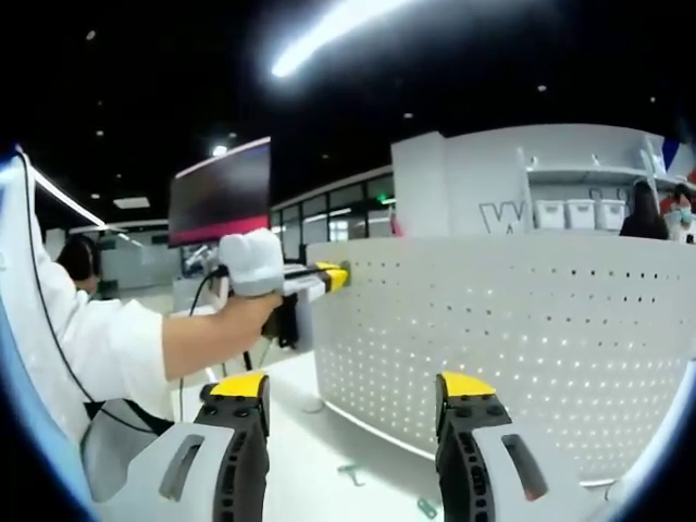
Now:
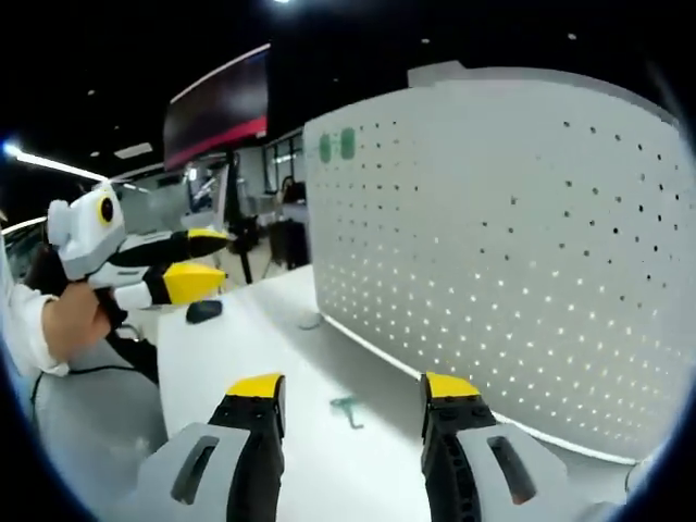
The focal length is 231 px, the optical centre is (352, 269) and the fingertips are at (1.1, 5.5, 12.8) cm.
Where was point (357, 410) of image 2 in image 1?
[359, 473]
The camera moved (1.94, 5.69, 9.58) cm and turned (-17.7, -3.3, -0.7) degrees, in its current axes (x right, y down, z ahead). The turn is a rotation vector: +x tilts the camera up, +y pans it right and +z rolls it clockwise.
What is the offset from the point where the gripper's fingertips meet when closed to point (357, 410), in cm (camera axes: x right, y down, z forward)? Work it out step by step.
Match in image 1: (359, 473)
Lens distortion: too large to triangulate
Estimated depth ≈ 25.7 cm
Right of the camera ≈ 0.6 cm
Down from the camera ≈ 18.1 cm
Offset = (right, down, depth) − fingertips = (0.6, 18.1, 25.7) − (1.1, 5.5, 12.8) = (-0.5, 12.6, 12.9) cm
Between the fingers? no
